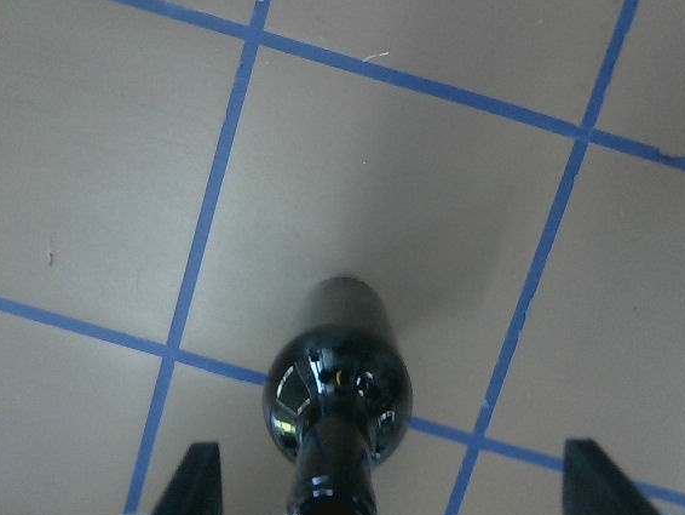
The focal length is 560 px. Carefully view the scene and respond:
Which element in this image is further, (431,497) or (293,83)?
(431,497)

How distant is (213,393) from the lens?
42.9cm

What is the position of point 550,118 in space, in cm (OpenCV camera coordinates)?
(14.5, -9.8, 38.9)

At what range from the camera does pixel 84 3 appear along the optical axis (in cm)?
38.7

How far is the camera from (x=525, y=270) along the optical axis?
407mm

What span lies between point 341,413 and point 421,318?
0.195 metres

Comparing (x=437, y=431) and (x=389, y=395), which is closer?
(x=389, y=395)

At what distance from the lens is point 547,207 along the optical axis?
0.399m

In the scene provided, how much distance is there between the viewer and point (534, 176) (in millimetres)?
396

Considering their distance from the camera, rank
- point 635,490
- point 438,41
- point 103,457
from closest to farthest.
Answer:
1. point 635,490
2. point 438,41
3. point 103,457

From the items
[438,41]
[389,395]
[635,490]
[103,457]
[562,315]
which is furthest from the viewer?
[103,457]

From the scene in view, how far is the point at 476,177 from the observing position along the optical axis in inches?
15.65

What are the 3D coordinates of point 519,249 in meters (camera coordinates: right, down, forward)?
(0.128, -0.006, 0.404)

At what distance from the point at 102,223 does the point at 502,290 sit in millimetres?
297

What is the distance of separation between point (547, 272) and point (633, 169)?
9.3 centimetres

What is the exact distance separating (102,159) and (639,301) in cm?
40.4

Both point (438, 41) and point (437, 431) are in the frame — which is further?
point (437, 431)

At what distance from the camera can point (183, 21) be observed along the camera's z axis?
38.7 cm

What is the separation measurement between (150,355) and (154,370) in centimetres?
1.2

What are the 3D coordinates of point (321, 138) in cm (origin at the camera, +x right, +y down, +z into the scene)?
(-1.5, -8.4, 39.7)

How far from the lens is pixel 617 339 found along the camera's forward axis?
0.413 m

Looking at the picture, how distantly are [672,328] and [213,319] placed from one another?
0.339 metres

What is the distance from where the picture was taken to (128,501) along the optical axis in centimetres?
44.5
